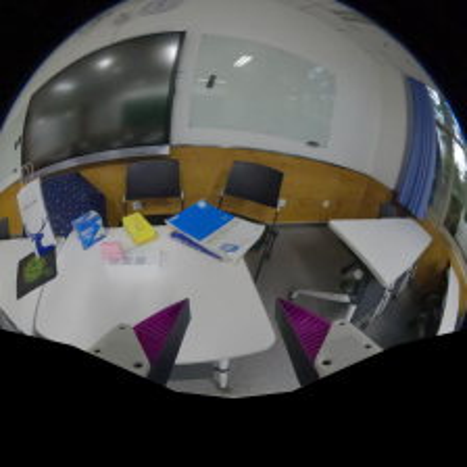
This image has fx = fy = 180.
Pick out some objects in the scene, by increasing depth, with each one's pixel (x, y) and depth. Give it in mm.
white desk: [230, 320]; 402 mm
pink sticky note pad: [111, 251]; 421 mm
blue and white packet: [90, 228]; 488 mm
yellow box: [136, 226]; 586 mm
blue book: [182, 238]; 607 mm
blue book: [201, 219]; 688 mm
black chair: [159, 178]; 1248 mm
black chair: [259, 184]; 1390 mm

